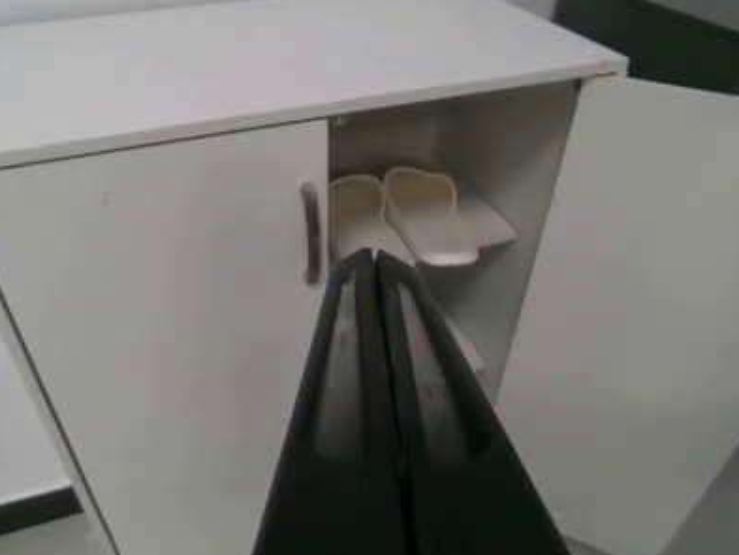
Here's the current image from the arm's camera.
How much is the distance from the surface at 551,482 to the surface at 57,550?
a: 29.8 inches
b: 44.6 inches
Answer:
a
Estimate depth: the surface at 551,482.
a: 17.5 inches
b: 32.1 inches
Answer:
b
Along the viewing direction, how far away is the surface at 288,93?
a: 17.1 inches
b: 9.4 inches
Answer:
a
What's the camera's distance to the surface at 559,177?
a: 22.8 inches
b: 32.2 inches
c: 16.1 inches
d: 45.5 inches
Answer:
a
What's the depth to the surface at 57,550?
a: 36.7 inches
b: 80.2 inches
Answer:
a
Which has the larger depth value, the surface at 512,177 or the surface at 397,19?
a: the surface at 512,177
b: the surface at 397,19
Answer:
a
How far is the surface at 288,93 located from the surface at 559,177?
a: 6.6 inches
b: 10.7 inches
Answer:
b
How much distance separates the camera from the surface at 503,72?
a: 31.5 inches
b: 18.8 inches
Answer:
b
